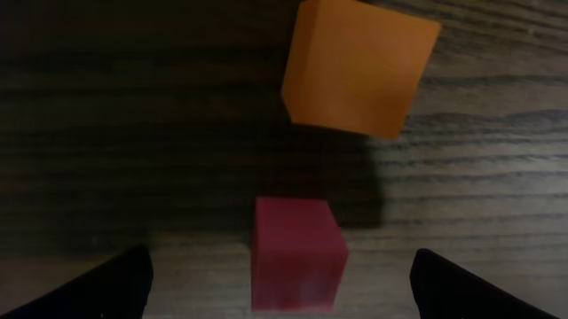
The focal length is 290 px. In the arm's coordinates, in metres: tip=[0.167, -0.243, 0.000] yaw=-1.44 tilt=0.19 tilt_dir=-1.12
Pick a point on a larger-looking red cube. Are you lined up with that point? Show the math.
Larger-looking red cube: pixel (300, 252)
Where the gripper would land: (278, 266)
Error right in the image ≈ 0.004 m
Error up in the image ≈ 0.019 m
Image right, in the arm's axes = (cos(yaw), sin(yaw)) = (cos(-1.44), sin(-1.44)) = (0.130, -0.991)
Image up, in the arm's axes = (-sin(yaw), cos(yaw)) = (0.991, 0.130)
Move = error right · image right + error up · image up = 0.004 · (0.130, -0.991) + 0.019 · (0.991, 0.130) = (0.019, -0.001) m
Target = tip + move = (0.167, -0.243) + (0.019, -0.001) = (0.186, -0.244) m
Length of the move = √(0.019² + (-0.001)²) = 0.019 m
Lined up (within 0.02 m)? 0.019 < 0.02, so yes
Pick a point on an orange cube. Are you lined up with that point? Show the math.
Orange cube: pixel (364, 44)
Where the gripper would land: (278, 266)
Error right in the image ≈ 0.015 m
Error up in the image ≈ 0.070 m
Image right, in the arm's axes = (cos(yaw), sin(yaw)) = (cos(-1.44), sin(-1.44)) = (0.130, -0.991)
Image up, in the arm's axes = (-sin(yaw), cos(yaw)) = (0.991, 0.130)
Move = error right · image right + error up · image up = 0.015 · (0.130, -0.991) + 0.070 · (0.991, 0.130) = (0.071, -0.006) m
Target = tip + move = (0.167, -0.243) + (0.071, -0.006) = (0.238, -0.249) m
Length of the move = √(0.071² + (-0.006)²) = 0.071 m
Lined up (within 0.02 m)? 0.071 ≥ 0.02, so no
